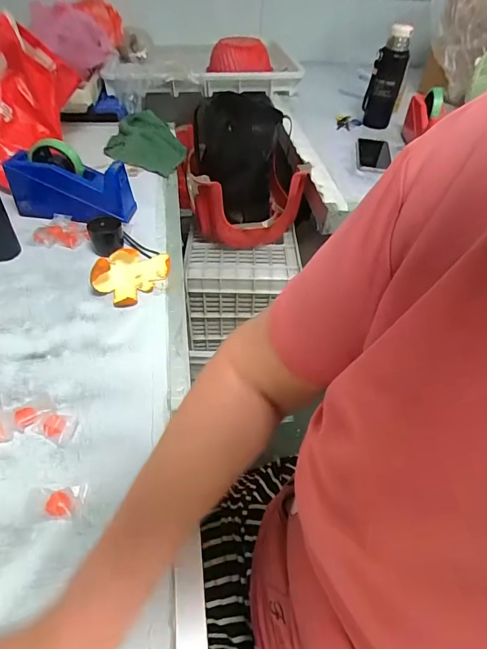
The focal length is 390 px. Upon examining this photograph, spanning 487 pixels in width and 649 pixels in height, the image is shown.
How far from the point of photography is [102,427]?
0.435 m

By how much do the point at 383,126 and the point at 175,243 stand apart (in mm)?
765

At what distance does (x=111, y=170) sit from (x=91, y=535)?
55.9cm

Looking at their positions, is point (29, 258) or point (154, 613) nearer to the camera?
point (154, 613)

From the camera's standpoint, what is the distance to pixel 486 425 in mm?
159

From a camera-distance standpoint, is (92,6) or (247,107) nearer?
(247,107)

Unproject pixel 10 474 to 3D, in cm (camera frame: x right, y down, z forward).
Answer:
(-23.5, 15.1, 39.5)

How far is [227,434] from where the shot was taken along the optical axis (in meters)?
0.332

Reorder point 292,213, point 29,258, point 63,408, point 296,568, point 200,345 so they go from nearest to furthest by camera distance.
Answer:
point 296,568
point 63,408
point 29,258
point 292,213
point 200,345

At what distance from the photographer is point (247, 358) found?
0.318 meters

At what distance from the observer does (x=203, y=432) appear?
12.99 inches

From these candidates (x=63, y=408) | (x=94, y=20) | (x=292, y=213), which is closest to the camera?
(x=63, y=408)

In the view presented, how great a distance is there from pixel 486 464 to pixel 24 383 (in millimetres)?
477

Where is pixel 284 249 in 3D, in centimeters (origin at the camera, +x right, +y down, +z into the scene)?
(9.9, -17.9, 93.5)

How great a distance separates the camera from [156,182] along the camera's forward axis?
85.0cm

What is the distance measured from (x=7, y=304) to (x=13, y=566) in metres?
0.346

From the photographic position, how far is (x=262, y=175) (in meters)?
0.995

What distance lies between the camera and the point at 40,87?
771 mm

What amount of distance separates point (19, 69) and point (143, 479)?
2.634 ft

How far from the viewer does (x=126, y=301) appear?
561mm

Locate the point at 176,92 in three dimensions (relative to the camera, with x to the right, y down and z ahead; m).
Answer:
(-0.210, -0.726, 1.222)

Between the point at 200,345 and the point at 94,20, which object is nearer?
the point at 200,345

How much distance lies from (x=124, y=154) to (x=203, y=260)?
1.039 ft
